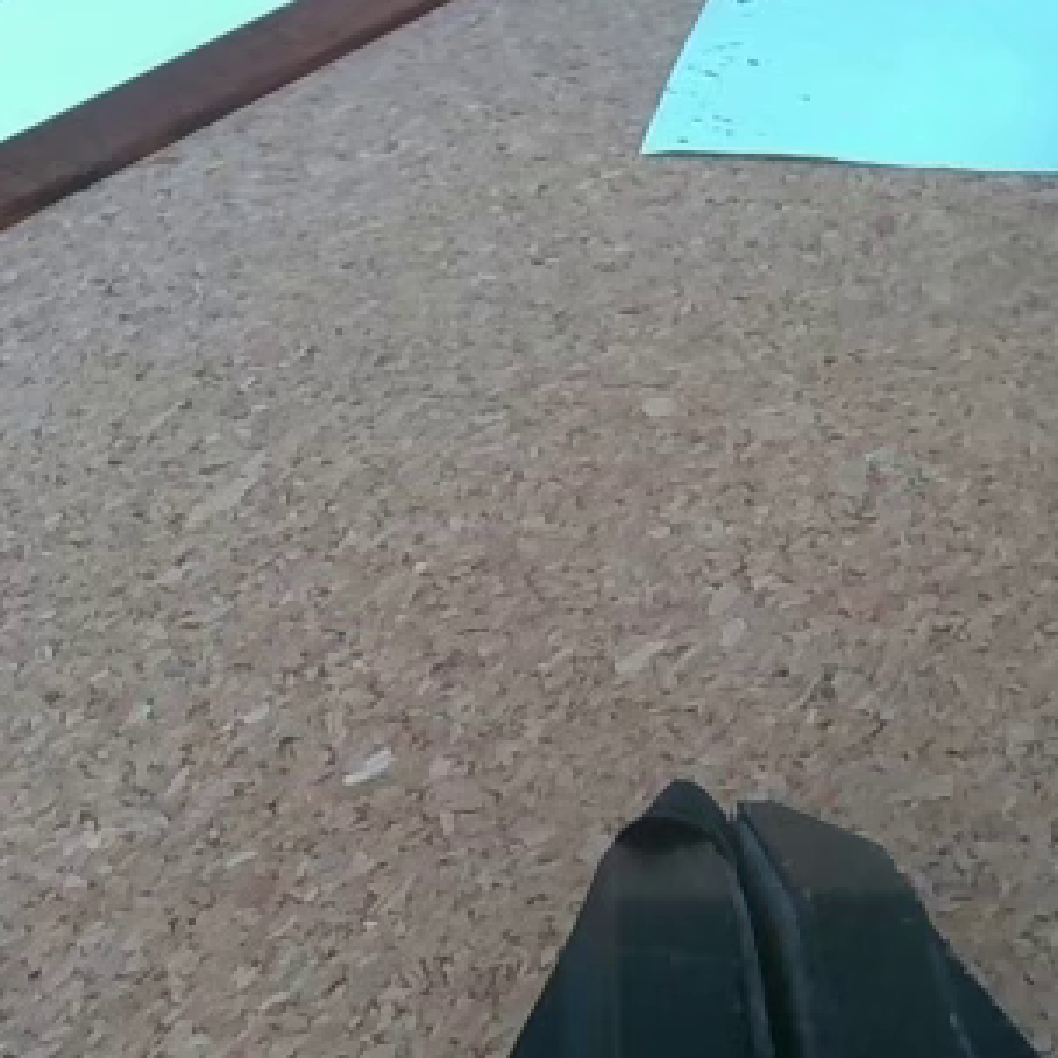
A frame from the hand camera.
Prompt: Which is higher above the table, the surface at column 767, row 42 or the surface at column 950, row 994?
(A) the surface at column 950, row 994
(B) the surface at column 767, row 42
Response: (A) the surface at column 950, row 994

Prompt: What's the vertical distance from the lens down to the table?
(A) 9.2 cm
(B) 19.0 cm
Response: (A) 9.2 cm

